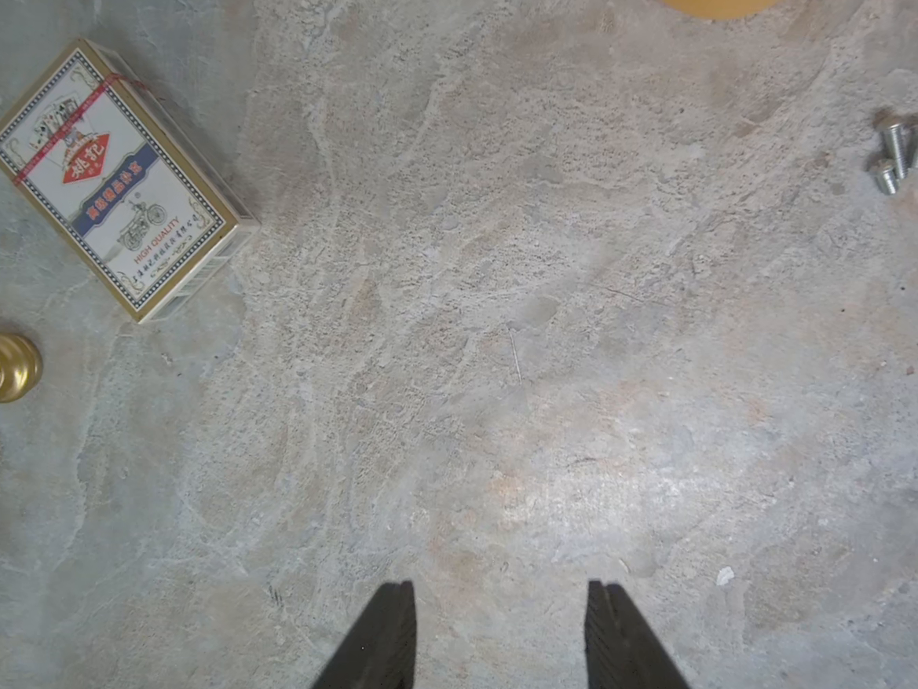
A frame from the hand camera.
In the real world, how wide is the storage box (centimeters)? Round it. Format: JSON
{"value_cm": 6}
Depth of the storage box from the viewer (centimeters)? Round it. Format: JSON
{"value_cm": 20}
